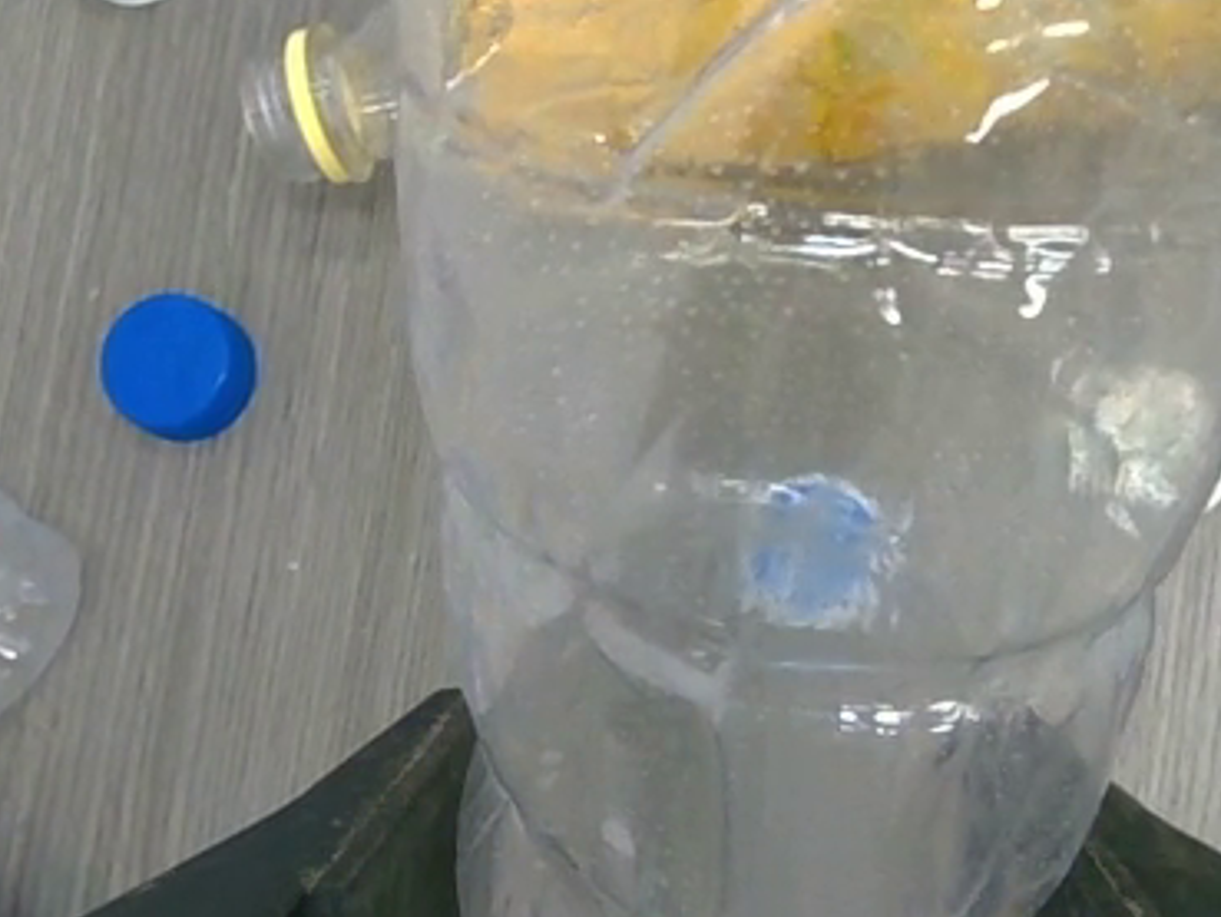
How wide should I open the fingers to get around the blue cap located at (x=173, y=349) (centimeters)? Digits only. 3.1
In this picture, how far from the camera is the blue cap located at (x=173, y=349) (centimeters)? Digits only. 29.9
